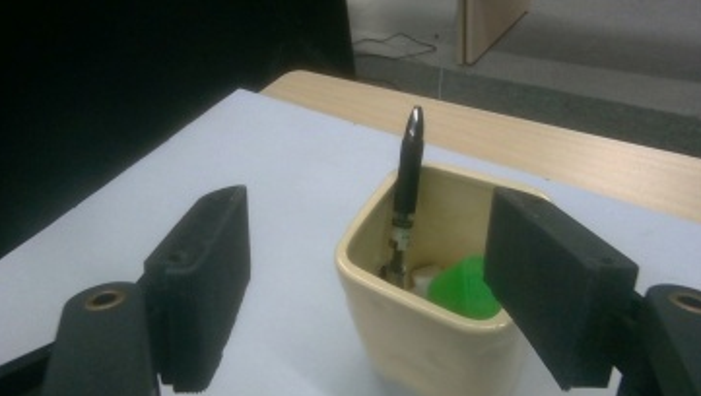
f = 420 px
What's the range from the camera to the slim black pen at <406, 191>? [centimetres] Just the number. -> 22
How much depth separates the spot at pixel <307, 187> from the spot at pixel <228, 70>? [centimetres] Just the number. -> 77
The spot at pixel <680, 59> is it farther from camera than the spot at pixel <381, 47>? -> No
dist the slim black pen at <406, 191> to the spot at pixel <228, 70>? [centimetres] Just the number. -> 108
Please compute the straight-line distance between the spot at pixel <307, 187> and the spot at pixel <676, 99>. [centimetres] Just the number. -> 155
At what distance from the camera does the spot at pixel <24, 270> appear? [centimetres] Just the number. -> 38
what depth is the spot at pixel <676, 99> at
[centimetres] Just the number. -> 143
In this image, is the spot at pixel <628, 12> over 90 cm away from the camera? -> Yes
